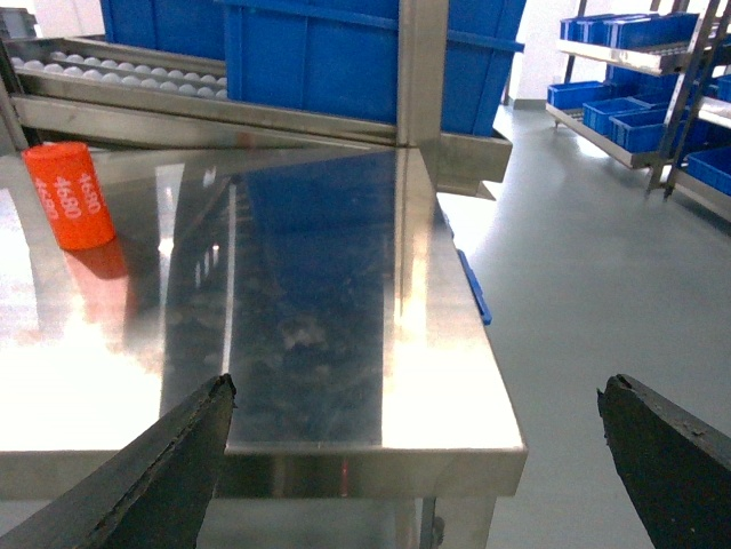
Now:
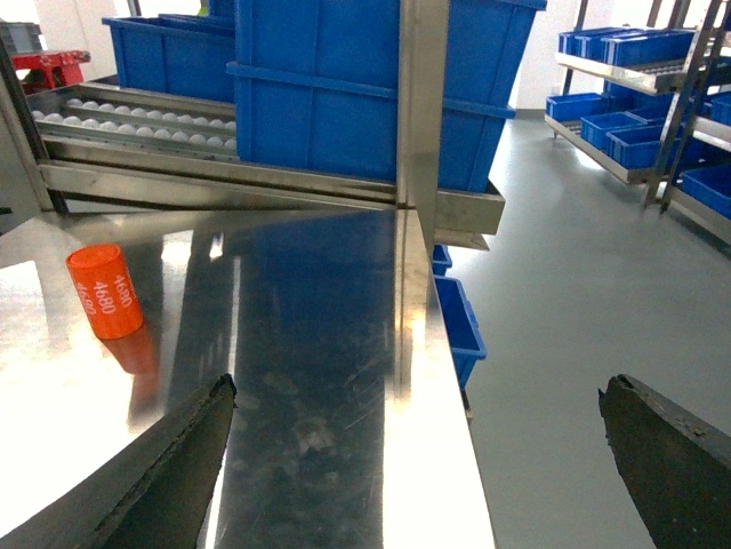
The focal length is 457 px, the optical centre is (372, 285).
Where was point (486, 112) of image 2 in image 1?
[492, 45]
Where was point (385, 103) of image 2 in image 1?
[385, 35]
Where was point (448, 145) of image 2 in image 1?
[452, 84]
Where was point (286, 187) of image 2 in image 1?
[279, 127]
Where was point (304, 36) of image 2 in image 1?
out of view
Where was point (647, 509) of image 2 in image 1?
on the gripper
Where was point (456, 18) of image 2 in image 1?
out of view
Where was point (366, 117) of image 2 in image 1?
[364, 52]
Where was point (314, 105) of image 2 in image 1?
[309, 39]
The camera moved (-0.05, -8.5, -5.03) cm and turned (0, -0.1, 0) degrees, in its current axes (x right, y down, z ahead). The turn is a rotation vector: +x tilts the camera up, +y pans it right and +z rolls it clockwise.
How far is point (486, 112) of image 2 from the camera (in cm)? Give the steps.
Match in image 1: (492, 45)
Lens distortion: small
Without the rotation = (492, 45) rotated by (0, 0.1, 0) degrees = (493, 45)
Disparity in y = 45 - 112 = -67 px
Pixels from centre = 45 - 285 = -240 px
Depth = (focal length * move down - pixels from centre * move ahead) / disparity = (457 * (-8.5) - (-240) * (-5.03)) / (-67) = (-3884.5 - 1207.2) / (-67) = -5091.7 / (-67) = 76.0 cm
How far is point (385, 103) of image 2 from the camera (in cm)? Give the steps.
Match in image 1: (385, 35)
Lens distortion: small
Without the rotation = (385, 35) rotated by (0, 0.1, 0) degrees = (386, 35)
Disparity in y = 35 - 103 = -68 px
Pixels from centre = 35 - 285 = -250 px
Depth = (focal length * move down - pixels from centre * move ahead) / disparity = (457 * (-8.5) - (-250) * (-5.03)) / (-68) = (-3884.5 - 1257.5) / (-68) = -5142 / (-68) = 75.6 cm
